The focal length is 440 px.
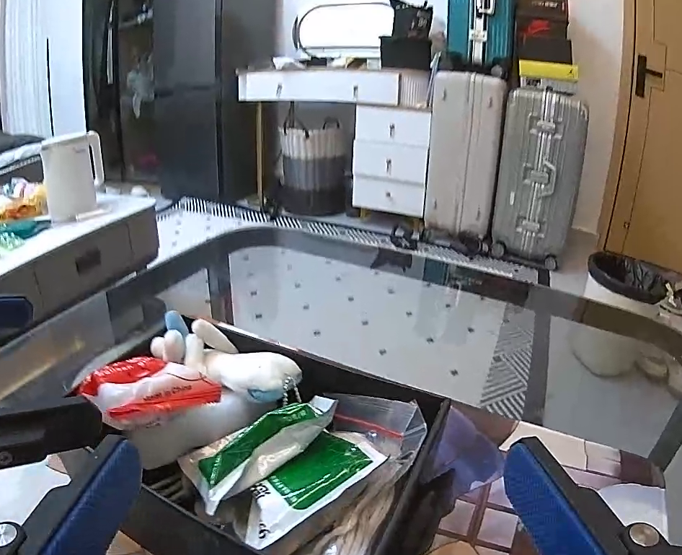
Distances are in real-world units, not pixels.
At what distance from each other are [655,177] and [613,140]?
0.969 feet

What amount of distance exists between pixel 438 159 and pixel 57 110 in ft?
9.266

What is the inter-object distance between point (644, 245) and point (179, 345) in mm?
2439

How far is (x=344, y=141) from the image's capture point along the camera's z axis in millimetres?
2150

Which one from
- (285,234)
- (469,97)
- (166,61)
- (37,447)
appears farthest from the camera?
(166,61)

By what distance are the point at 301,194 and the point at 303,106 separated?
2.049ft

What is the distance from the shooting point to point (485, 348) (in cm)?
43.2

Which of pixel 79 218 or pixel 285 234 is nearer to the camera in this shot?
pixel 285 234

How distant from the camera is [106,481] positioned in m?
0.081

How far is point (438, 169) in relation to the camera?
6.031 feet

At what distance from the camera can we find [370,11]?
200.8cm

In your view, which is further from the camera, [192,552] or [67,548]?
[192,552]

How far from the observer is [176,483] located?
193 mm

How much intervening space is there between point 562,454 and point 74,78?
135.73 inches

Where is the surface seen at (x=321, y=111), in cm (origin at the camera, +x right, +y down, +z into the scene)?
(-10.6, -95.2, 241.5)

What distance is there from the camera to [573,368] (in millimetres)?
394

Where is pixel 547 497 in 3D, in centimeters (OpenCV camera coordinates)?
(4.6, 4.7, 8.1)

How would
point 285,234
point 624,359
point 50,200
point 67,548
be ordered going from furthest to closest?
1. point 50,200
2. point 285,234
3. point 624,359
4. point 67,548

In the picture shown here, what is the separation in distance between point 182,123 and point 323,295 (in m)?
2.141

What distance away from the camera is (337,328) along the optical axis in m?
0.460

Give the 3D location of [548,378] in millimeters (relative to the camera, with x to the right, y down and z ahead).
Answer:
(199, 92, 380)

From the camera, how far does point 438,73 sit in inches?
66.16

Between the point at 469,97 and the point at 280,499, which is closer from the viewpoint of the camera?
the point at 280,499
